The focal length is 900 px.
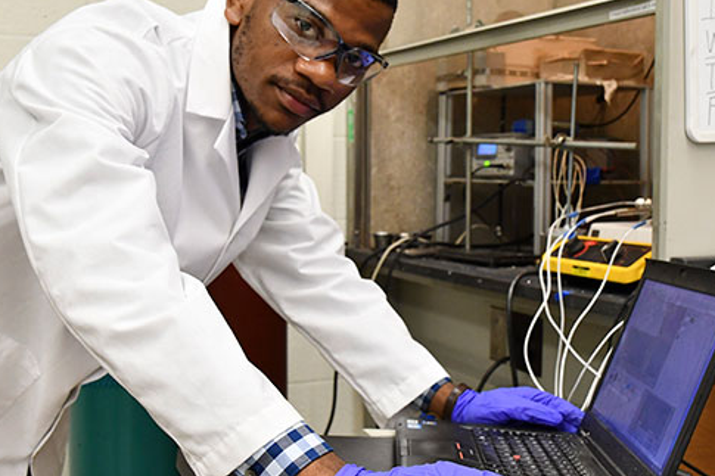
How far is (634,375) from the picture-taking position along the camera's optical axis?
3.11ft

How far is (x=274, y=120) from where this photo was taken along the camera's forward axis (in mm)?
1189

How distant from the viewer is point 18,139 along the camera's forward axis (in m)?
0.98

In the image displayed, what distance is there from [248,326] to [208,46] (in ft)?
2.95

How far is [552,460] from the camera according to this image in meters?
0.96

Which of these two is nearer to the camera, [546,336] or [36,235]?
[36,235]

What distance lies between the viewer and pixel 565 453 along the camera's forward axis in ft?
3.24

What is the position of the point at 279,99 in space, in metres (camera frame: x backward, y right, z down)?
(-1.15, -0.10, -0.18)

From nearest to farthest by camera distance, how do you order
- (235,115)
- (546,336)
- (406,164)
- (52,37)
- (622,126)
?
1. (52,37)
2. (235,115)
3. (546,336)
4. (622,126)
5. (406,164)

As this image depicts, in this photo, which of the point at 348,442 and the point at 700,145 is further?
the point at 700,145

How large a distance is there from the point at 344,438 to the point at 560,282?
1.79 ft

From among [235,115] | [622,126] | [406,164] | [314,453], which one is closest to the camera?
[314,453]

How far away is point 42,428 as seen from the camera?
4.36 feet

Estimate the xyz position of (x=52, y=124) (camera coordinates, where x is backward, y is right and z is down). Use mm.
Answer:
(-945, -309, -116)

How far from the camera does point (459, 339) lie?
2062 mm

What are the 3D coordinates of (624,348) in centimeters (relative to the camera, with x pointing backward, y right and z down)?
(-101, 30, 13)

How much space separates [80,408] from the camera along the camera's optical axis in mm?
1875

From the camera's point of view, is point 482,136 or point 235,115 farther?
point 482,136

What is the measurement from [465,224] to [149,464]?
887 mm

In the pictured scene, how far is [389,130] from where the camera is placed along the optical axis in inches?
93.4

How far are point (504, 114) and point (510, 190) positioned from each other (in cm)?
20

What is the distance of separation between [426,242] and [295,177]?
72 centimetres

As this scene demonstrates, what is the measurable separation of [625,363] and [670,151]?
0.41 meters
